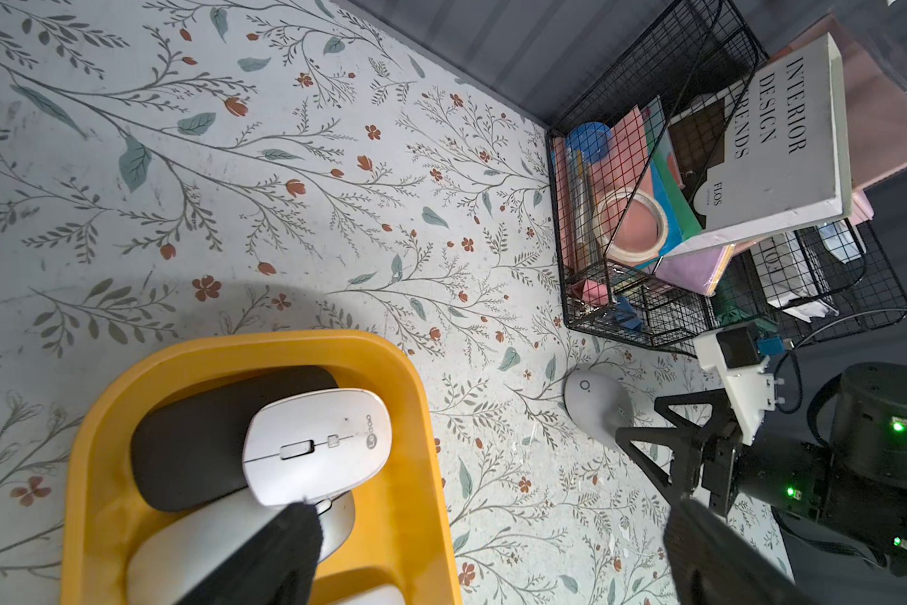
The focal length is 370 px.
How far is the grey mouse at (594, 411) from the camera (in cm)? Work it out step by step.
True size ≈ 6.6 cm
Edge pixels: (585, 432), (611, 376)
Size in the image = √((611 − 585)² + (432 − 376)²) = 62 px
Distance from the camera = focal length × true size ÷ size in the image = 370 × 6.6 ÷ 62 = 39.4 cm
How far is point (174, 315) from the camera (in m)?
0.236
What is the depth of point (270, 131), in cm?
31.2
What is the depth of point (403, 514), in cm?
26.0
